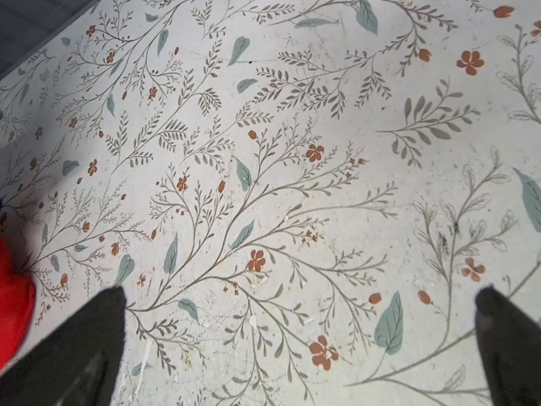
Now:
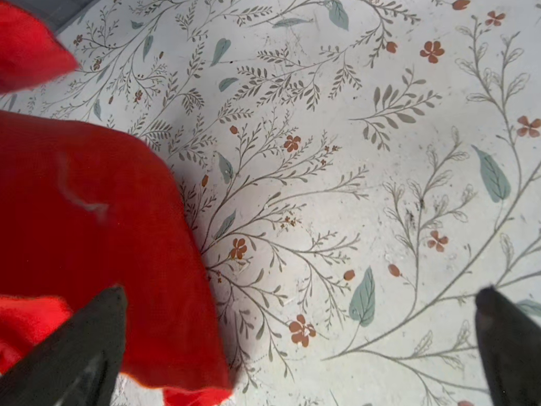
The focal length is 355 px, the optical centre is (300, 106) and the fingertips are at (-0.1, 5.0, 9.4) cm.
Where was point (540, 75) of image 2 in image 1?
out of view
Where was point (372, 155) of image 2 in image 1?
[402, 171]
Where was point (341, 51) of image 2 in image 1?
[369, 56]
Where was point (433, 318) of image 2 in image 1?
[466, 352]
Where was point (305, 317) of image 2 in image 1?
[327, 339]
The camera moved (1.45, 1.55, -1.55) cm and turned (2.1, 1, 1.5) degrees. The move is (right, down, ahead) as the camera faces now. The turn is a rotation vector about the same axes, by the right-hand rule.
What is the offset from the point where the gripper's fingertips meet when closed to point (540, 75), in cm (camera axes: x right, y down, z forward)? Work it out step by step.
Same point in image 1: out of view, so can't triangulate
Depth by eye ≈ 22.6 cm
Right of the camera = (x − centre x) × depth ÷ focal length = (540 − 300) × 22.6 ÷ 355 = 15.3 cm
Down from the camera = (y − centre y) × depth ÷ focal length = (75 − 106) × 22.6 ÷ 355 = -2.0 cm
From the fingertips = (right, down, depth) − fingertips = (15.3, -2.0, 22.6) − (-0.1, 5.0, 9.4) = (15.4, -7.0, 13.2) cm
If I closed now, would that point be between the fingertips? no
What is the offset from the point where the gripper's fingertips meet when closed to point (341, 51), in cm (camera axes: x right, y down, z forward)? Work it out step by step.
Same point in image 1: (369, 56)
Lens distortion: small
Without the rotation = (369, 56) rotated by (-2.1, -1, -1.5) degrees = (361, 68)
Disparity in x = 361 − 341 = 20 px
Pixels from centre = 361 − 300 = 61 px
Depth = (focal length × move right − pixels from centre × move ahead) ÷ disparity = (355 × 1.45 − 61 × (-1.55)) ÷ 20 = (514.75 − (-94.55)) ÷ 20 = 609.3 ÷ 20 = 30.5 cm
Right of the camera ≈ 3.5 cm
Down from the camera ≈ -4.4 cm
From the fingertips = (right, down, depth) − fingertips = (3.5, -4.4, 30.5) − (-0.1, 5.0, 9.4) = (3.6, -9.4, 21.1) cm
If I closed now, would that point be between the fingertips? no
